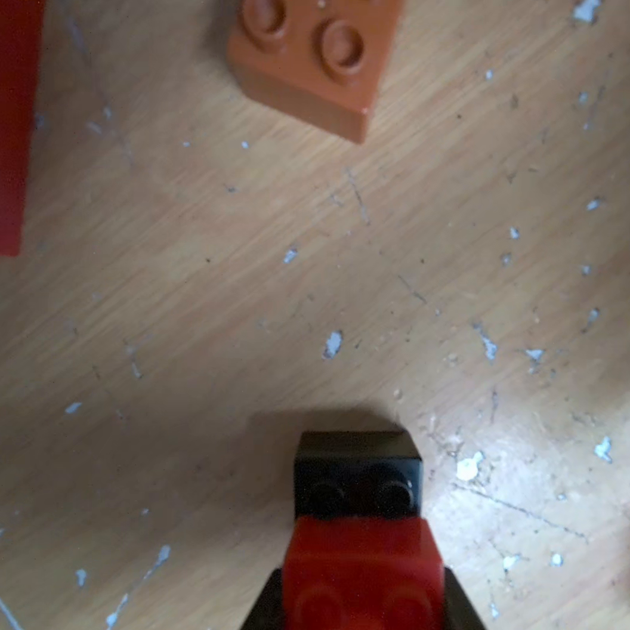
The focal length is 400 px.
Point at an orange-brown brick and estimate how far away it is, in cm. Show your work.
Position in the image: (306, 52)
Edges: (232, 28), (383, 70)
Size in the image = √((383 - 232)² + (70 - 28)²) = 157 px
Physical size ≈ 3.2 cm
Distance = focal length × physical size / size in the image = 400 × 3.2 / 157 = 8.2 cm
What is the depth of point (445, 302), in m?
0.111
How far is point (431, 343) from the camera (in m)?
0.112
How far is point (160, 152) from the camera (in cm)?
10.0
